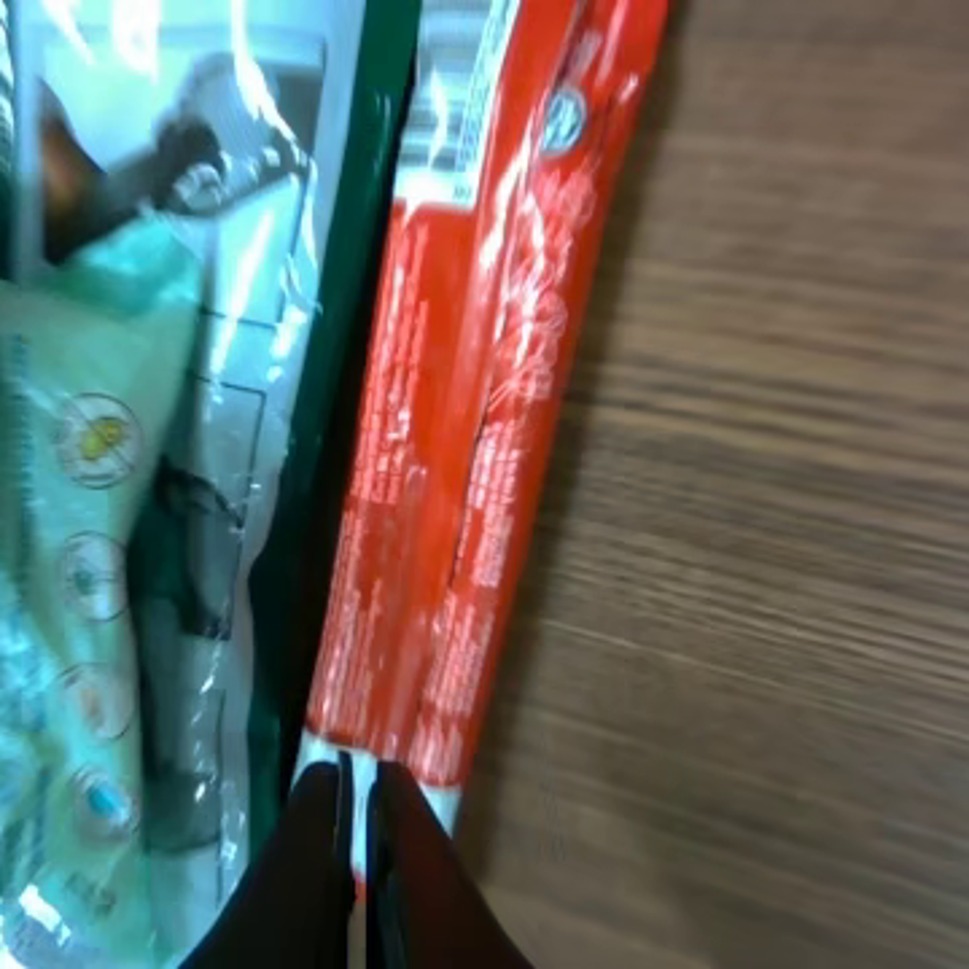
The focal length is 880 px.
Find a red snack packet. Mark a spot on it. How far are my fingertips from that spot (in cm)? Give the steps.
Where the fingertips would meet: at (355, 803), depth ~ 9.5 cm
Red snack packet: at (536, 65), depth ~ 11.4 cm
Ahead = object depth - fingertip depth = 11.4 - 9.5 = 1.9 cm
Right of the fingertips ~ 2.4 cm
Down from the fingertips ~ -8.9 cm
Distance = sqrt(ahead**2 + right**2 + down**2) = sqrt(1.9**2 + 2.4**2 + (-8.9)**2) = 9.4 cm
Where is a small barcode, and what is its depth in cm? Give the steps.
Location: (434, 111)
Edge pixels: (417, 91), (491, 106)
Span in the image = sqrt((491 - 417)**2 + (106 - 91)**2) = 76 px
Physical span ~ 1.1 cm
Distance from the camera = focal length * physical span / span in the image = 880 * 1.1 / 76 = 12.7 cm
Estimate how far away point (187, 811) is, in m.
0.141
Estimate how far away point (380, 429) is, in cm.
12.7
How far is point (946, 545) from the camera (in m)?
0.113
